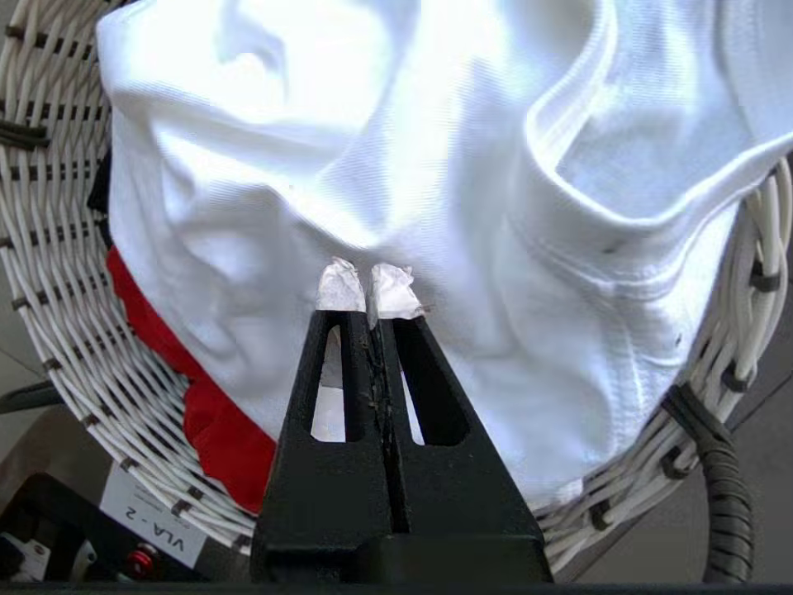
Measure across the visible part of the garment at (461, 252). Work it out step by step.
Physical size: about 18.9 cm
Edges: (120, 252), (722, 252)
Size in pixels = 722 - 120 = 602 px
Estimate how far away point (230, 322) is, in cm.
17.5
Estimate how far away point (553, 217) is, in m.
0.12
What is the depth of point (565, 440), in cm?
16.4
